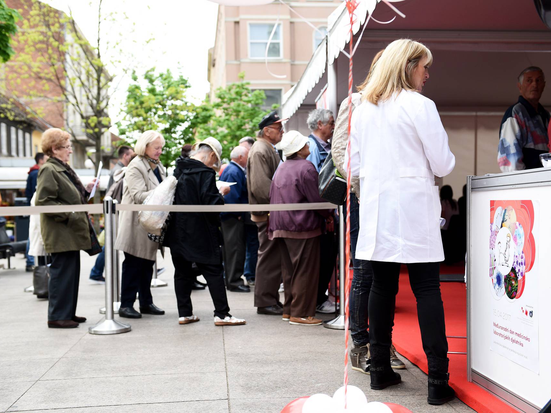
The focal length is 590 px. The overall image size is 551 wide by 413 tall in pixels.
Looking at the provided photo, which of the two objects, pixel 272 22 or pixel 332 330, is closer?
pixel 332 330

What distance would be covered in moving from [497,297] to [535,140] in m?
2.64

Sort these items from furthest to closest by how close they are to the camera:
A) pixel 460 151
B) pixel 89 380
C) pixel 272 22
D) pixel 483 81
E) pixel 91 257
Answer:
1. pixel 272 22
2. pixel 91 257
3. pixel 460 151
4. pixel 483 81
5. pixel 89 380

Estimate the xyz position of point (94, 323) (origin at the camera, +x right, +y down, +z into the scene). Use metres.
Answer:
(-1.82, 1.17, 5.94)

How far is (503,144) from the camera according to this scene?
5.22 meters

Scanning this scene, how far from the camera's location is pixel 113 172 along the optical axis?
8085 mm

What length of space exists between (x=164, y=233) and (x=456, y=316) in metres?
2.77

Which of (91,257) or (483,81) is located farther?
(91,257)

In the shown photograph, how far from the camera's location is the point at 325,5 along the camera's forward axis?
113 feet

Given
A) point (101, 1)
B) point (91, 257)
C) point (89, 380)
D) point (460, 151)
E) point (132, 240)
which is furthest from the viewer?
point (101, 1)

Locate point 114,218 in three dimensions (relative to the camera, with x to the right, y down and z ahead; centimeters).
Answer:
(-156, 11, 575)

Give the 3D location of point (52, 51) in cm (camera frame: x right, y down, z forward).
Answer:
(-926, -645, 2467)

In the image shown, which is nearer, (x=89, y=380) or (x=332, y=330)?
(x=89, y=380)

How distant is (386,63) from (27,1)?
3483cm

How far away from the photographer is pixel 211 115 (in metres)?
27.2

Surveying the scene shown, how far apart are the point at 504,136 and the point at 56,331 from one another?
4.48 metres

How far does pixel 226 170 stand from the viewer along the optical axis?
8179 mm

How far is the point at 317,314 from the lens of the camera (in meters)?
6.17

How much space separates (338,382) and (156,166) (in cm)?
360

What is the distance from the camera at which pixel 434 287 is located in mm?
3199

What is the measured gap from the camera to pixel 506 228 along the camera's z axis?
9.59ft

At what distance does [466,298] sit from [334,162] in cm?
131

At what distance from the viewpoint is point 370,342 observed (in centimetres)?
346
